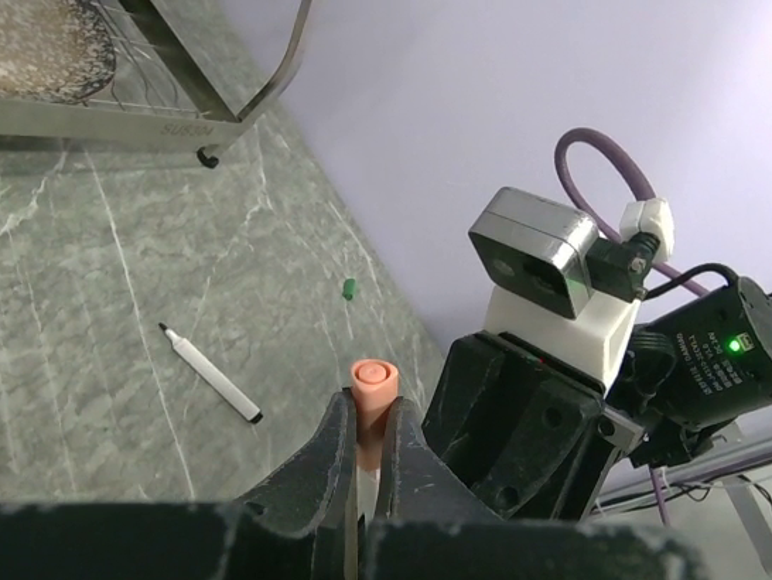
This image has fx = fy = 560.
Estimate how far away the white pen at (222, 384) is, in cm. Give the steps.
True size ≈ 11.2 cm
Endpoints: (158, 324), (259, 419)
Apparent size = √((259 - 158)² + (419 - 324)²) = 139 px
Distance from the camera = focal length · true size / apparent size = 560 · 11.2 / 139 = 45.1 cm
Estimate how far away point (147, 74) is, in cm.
56.7
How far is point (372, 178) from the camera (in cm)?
82.9
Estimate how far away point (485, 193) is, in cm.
78.7
